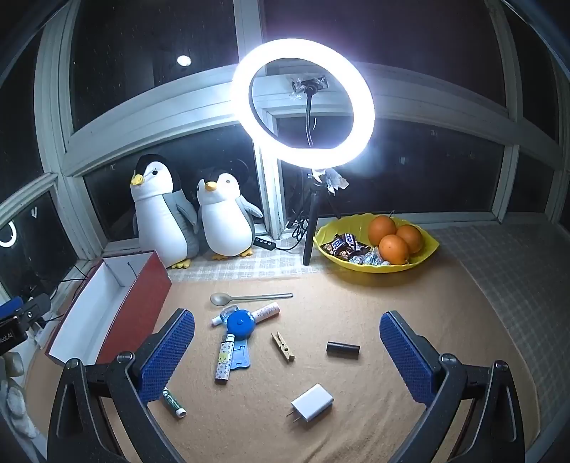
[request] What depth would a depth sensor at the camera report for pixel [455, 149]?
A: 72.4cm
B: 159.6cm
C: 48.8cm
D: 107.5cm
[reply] C: 48.8cm
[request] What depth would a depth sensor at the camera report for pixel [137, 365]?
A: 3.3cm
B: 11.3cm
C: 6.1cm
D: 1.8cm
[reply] C: 6.1cm
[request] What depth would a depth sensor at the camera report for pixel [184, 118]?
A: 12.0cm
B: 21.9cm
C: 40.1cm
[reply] C: 40.1cm
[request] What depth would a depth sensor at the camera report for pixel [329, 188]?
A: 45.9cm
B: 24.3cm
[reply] A: 45.9cm
